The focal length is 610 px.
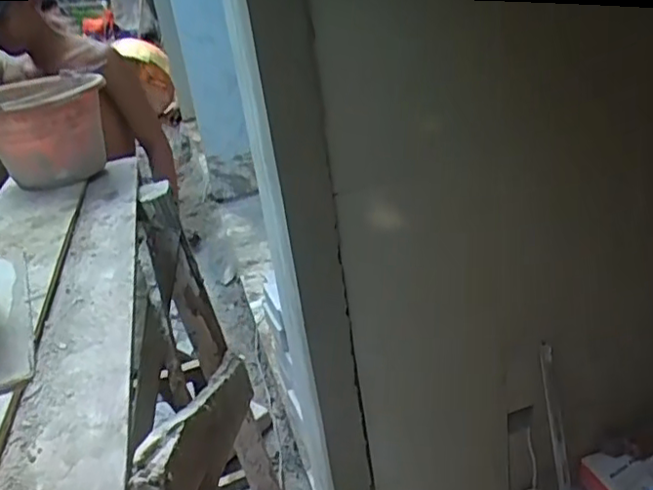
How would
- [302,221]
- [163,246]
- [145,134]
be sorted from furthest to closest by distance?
[145,134] > [302,221] > [163,246]

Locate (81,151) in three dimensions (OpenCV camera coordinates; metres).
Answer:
(-0.443, -0.169, 1.138)

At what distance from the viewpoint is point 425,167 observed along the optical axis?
0.963 meters

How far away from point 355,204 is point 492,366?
65.8 centimetres

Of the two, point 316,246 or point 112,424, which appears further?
point 316,246

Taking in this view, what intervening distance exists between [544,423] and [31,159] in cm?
138.5

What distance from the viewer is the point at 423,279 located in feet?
4.418

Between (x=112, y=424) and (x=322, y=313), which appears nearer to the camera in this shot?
(x=112, y=424)

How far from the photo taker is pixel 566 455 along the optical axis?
5.525 feet

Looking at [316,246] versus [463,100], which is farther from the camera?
[316,246]

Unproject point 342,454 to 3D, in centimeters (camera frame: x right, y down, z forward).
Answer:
(4.1, 53.5, 157.1)

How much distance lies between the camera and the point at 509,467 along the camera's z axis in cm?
169.2

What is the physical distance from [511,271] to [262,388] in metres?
1.563

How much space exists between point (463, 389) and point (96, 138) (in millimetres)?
1077

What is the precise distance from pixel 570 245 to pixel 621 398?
0.649 m

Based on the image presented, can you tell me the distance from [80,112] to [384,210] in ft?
1.854

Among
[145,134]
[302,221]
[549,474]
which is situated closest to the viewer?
[302,221]

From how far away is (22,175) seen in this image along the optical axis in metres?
1.104

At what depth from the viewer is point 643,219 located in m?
1.223

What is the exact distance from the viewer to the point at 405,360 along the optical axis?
61.99 inches

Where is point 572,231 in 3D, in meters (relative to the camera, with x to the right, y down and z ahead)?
(0.488, -0.026, 1.196)

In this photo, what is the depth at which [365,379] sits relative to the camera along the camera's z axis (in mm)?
1606

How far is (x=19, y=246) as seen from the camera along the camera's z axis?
0.860 meters
